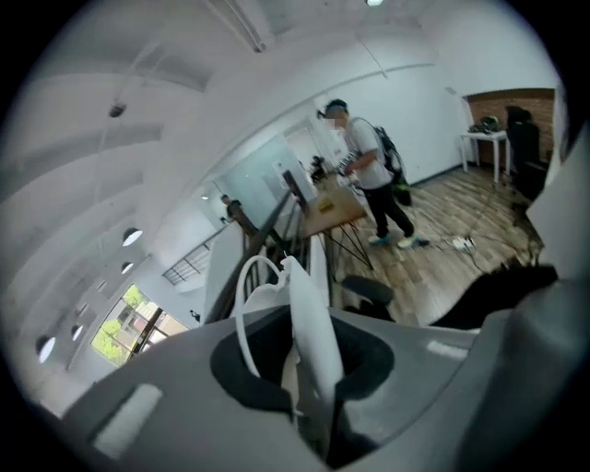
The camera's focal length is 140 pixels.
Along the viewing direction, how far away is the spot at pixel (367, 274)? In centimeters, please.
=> 137.7 cm
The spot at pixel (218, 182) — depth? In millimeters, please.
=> 4049 mm
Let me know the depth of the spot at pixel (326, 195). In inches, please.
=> 70.6 in
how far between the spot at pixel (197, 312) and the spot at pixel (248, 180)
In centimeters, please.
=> 616.5 cm
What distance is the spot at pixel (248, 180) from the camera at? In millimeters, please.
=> 4161 mm
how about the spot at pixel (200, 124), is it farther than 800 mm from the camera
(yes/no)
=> yes
